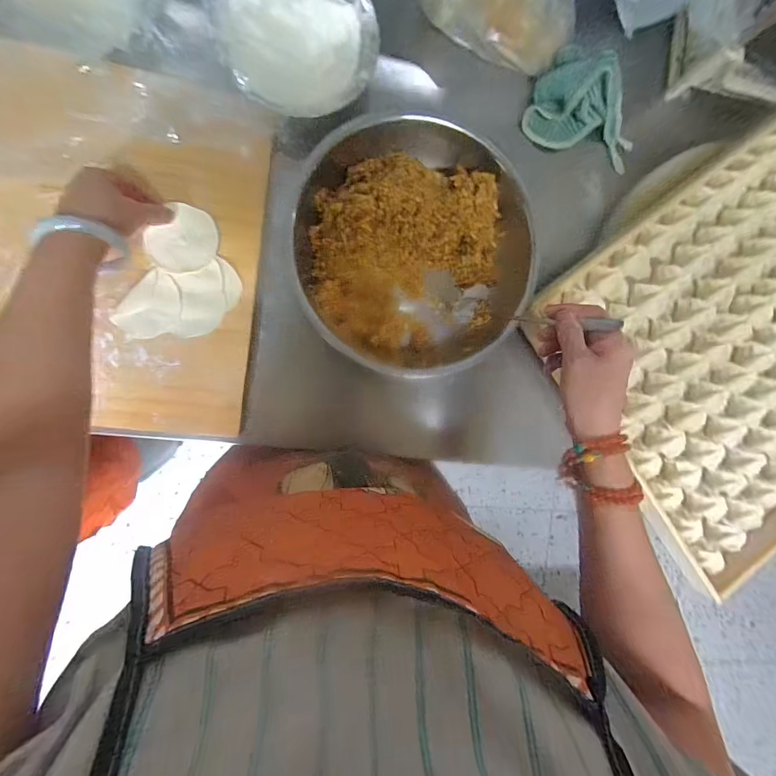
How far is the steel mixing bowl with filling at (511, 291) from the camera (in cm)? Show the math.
Edges: (415, 114), (415, 380)
True size ≈ 32.8 cm
Size in pixels = 380 - 114 = 266 px
Focal length ≈ 380 px
Distance = focal length · true size / size in pixels = 380 · 32.8 / 266 = 46.9 cm
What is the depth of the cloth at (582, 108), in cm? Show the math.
Edges: (614, 49), (614, 170)
True size ≈ 16.1 cm
Size in pixels = 170 - 49 = 121 px
Distance = focal length · true size / size in pixels = 380 · 16.1 / 121 = 50.6 cm
